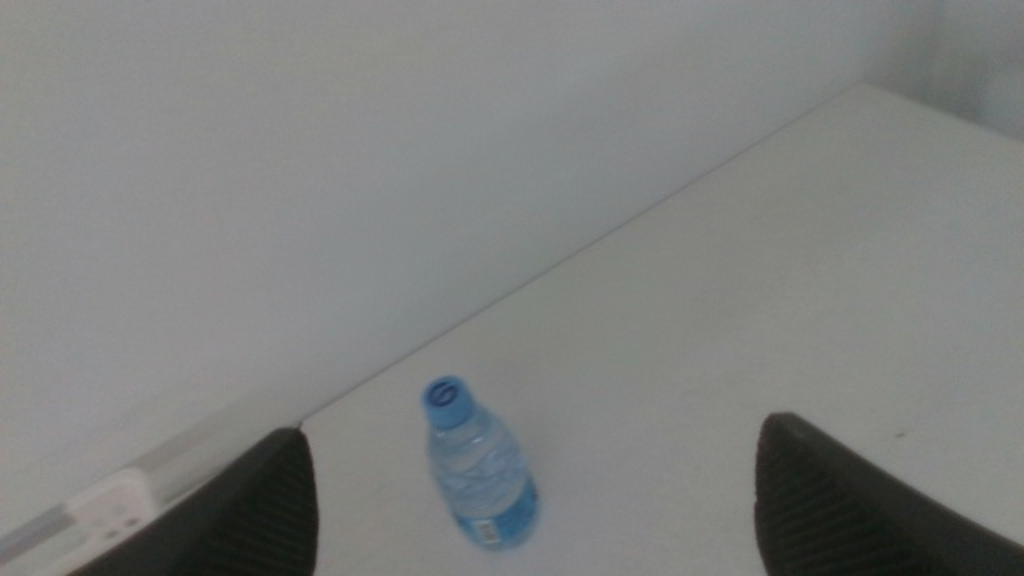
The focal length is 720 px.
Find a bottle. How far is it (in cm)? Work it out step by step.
Position in the image: (477, 479)
Edges: (437, 482), (517, 442)
Size in pixels = sqrt((517 - 437)^2 + (482 - 442)^2) = 89 px
Actual size: about 6.2 cm
Distance = focal length * actual size / size in pixels = 720 * 6.2 / 89 = 50.2 cm
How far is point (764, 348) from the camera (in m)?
0.629
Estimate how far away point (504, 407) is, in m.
0.655
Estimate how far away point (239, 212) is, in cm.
55.5
